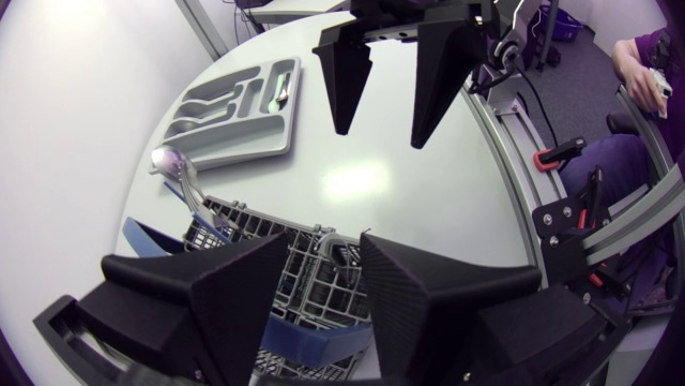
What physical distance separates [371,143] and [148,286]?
1.223 ft

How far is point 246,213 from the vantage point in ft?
0.768

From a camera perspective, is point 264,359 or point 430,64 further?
point 264,359

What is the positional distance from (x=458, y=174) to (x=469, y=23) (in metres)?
0.258

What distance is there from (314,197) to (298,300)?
0.639 feet

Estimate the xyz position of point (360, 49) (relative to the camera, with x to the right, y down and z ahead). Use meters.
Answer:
(0.025, -0.110, 0.193)

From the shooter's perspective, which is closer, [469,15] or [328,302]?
[469,15]

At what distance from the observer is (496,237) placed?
260mm

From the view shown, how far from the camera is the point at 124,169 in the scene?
54.5 centimetres

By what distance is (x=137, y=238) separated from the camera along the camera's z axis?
0.457 feet

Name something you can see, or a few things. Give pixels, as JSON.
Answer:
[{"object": "basket", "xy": [289, 269]}]

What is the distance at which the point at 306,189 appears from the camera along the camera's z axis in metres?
0.376

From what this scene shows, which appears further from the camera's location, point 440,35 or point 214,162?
point 214,162

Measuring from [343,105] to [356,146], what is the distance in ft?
0.651

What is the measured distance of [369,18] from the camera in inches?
6.13

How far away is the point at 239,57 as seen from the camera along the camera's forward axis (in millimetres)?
712

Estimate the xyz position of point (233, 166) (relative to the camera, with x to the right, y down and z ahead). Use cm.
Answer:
(-19.2, -1.6, 44.6)

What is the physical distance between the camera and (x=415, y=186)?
1.082ft
